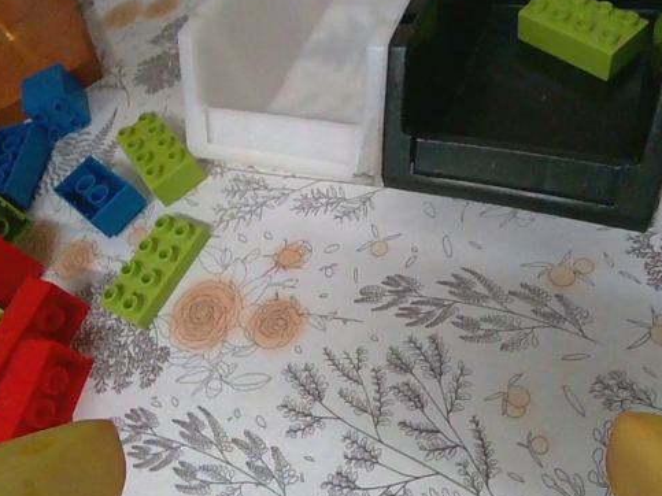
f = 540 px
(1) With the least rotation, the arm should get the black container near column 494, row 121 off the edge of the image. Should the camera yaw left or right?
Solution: left
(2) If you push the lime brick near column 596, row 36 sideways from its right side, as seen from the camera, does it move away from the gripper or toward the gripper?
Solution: toward the gripper
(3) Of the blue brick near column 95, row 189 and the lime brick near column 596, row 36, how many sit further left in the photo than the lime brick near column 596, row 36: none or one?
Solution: one
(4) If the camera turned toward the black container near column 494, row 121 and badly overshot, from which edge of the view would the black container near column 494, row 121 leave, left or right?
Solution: left
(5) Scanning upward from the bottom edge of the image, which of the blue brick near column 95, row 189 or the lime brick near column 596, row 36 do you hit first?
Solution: the blue brick
